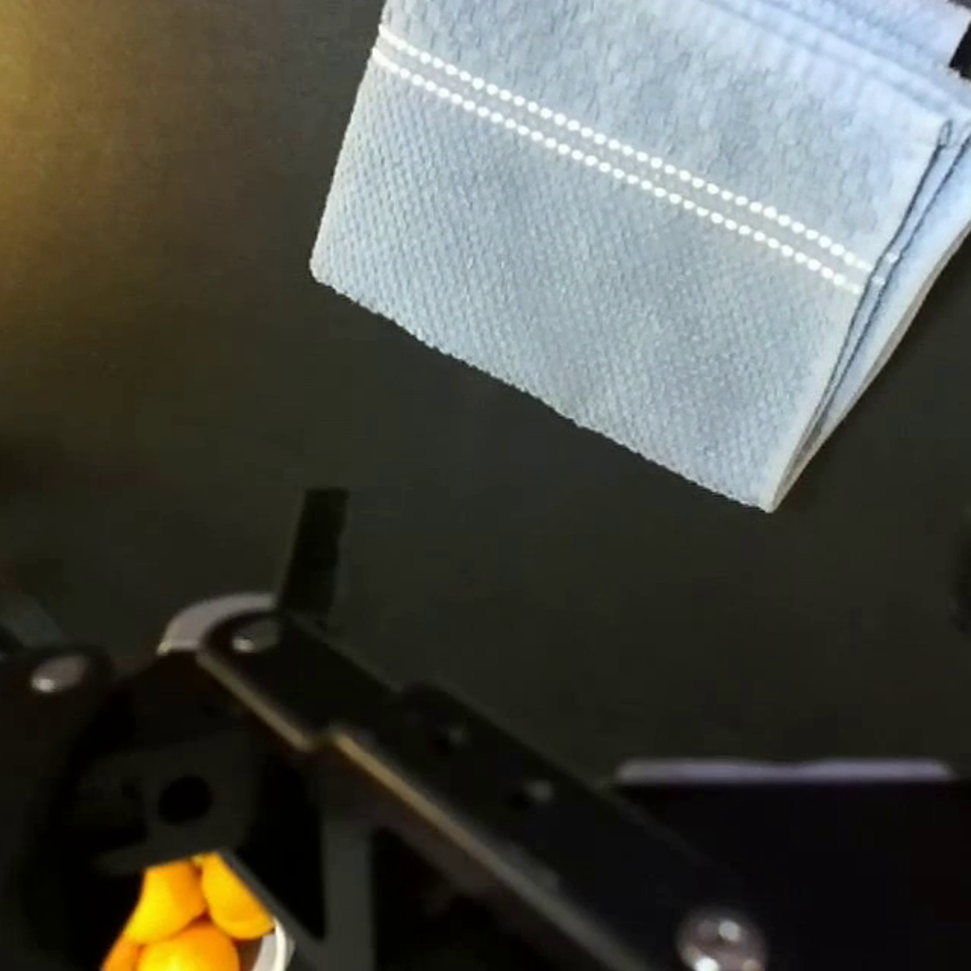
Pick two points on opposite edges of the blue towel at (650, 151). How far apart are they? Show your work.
True size ≈ 22.1 cm
Endpoints: (384, 14), (924, 292)
Size in pixels = √((924 - 384)² + (292 - 14)²) = 607 px
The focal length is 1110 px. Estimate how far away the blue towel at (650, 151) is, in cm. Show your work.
Depth = focal length × true size / size in pixels = 1110 × 22.1 / 607 = 40.4 cm
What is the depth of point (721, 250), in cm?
40.7
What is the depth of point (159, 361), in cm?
55.4
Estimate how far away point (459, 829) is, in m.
0.08
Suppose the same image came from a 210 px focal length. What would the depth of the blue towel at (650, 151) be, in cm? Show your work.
Depth = focal length × true size / size in pixels = 210 × 22.1 / 607 = 7.6 cm
